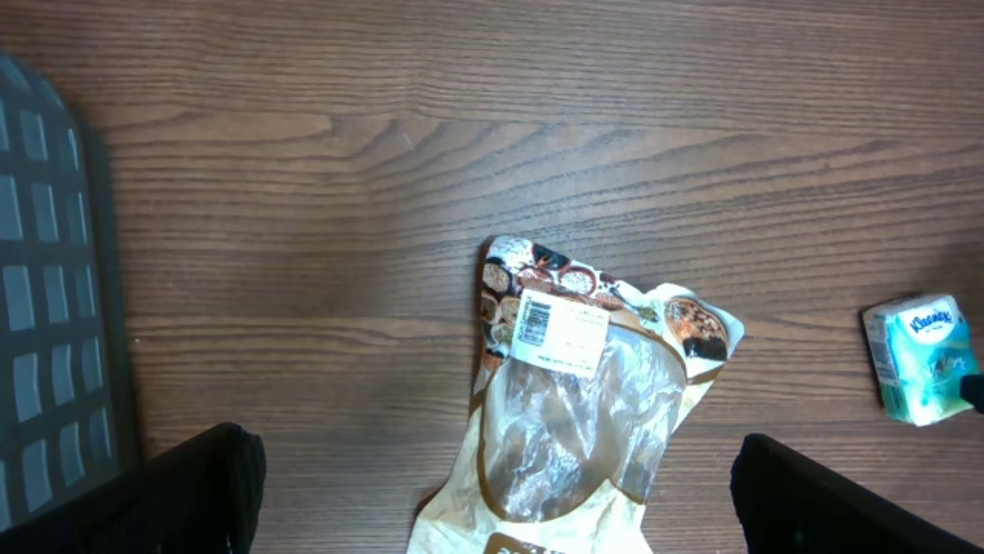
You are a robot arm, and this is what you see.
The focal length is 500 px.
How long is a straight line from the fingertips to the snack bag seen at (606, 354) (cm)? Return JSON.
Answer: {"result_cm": 18.7}
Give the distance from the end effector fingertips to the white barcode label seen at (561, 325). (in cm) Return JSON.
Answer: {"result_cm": 17.9}
